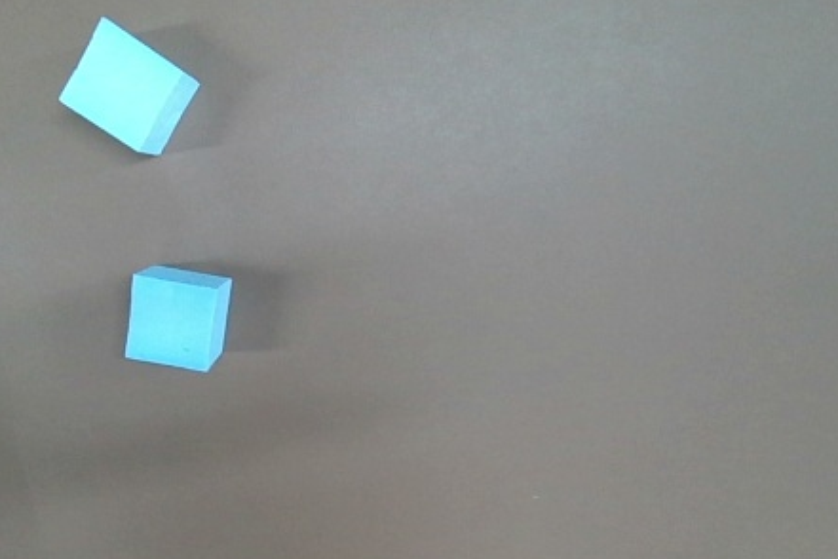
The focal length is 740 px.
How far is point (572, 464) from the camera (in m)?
0.612
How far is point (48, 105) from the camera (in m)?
0.533
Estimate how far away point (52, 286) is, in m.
0.567
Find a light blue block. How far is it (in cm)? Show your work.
Pixel: (124, 86)
Opposite edges: (103, 128), (153, 51)
Size in the image = √((153 − 103)² + (128 − 51)²) = 92 px
Physical size ≈ 5.9 cm
Depth = focal length × physical size / size in the image = 740 × 5.9 / 92 = 47.5 cm
